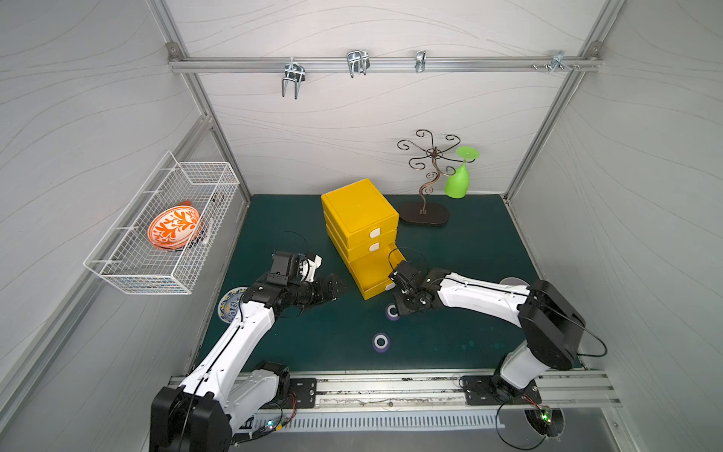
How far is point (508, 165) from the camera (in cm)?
115.2
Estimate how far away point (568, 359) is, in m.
0.441
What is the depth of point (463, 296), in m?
0.564
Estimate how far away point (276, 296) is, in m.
0.566
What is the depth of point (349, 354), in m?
0.814
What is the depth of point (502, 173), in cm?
118.6
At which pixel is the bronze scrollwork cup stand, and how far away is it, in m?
(423, 212), 1.161 m
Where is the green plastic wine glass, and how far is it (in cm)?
(456, 182), 96.2 cm
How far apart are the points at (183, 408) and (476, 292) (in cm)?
53.9
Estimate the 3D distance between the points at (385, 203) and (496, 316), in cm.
49.2
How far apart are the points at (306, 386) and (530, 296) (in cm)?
62.1
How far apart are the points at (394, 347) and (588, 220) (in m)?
0.702
